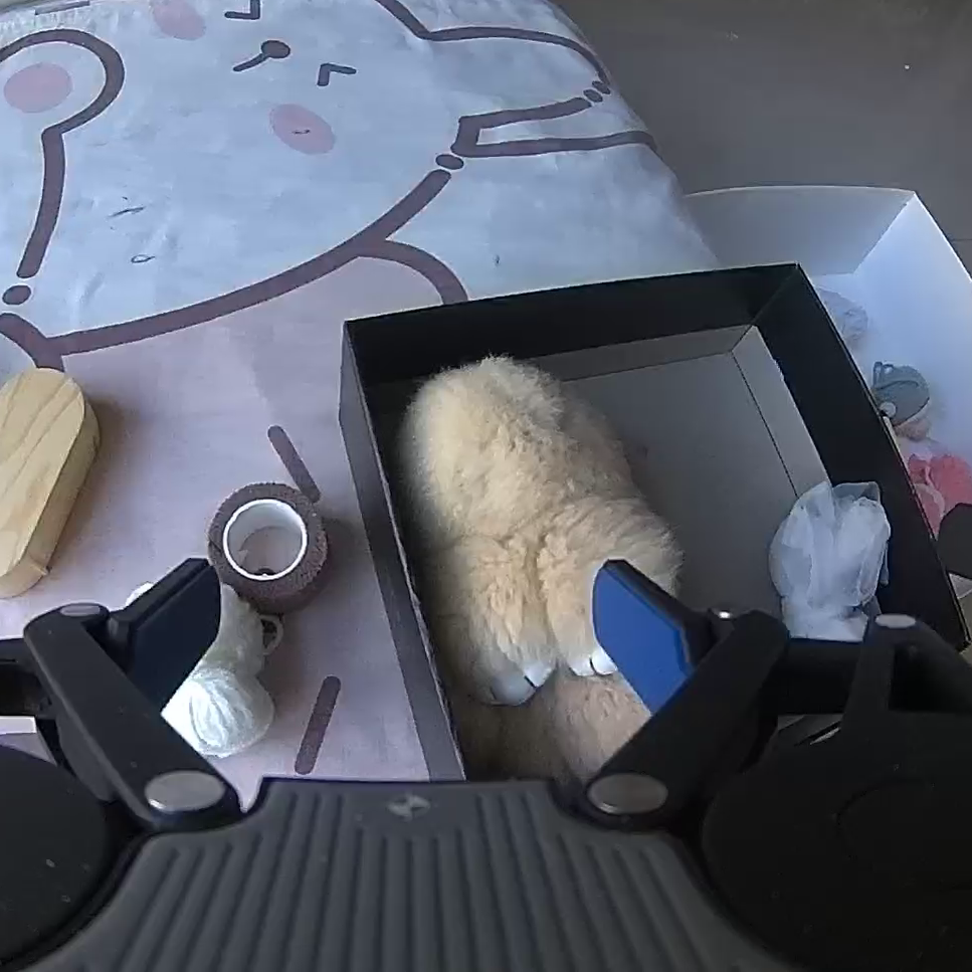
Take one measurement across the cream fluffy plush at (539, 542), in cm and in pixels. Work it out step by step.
True size ~ 10.4 cm
Opposite edges: (481, 361), (583, 677)
Size in the image = sqrt((583 - 481)**2 + (677 - 361)**2) = 332 px
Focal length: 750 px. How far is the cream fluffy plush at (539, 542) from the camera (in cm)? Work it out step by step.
Distance = focal length * true size / size in the image = 750 * 10.4 / 332 = 23.5 cm
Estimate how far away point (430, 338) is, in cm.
26.4
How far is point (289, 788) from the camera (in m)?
0.06
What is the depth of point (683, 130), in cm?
70.1
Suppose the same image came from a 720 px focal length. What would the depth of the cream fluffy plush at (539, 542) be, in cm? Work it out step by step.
Distance = focal length * true size / size in the image = 720 * 10.4 / 332 = 22.6 cm
